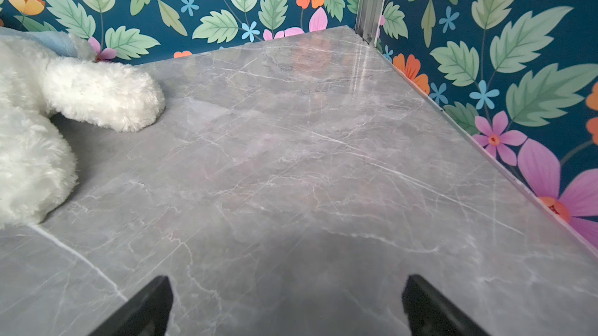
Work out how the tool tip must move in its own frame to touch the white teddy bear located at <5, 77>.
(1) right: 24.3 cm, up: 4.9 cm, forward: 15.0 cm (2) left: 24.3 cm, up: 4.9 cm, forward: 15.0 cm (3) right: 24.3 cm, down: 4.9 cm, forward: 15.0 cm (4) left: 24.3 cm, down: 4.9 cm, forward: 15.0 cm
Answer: 2
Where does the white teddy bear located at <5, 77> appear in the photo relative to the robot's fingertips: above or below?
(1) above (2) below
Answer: 1
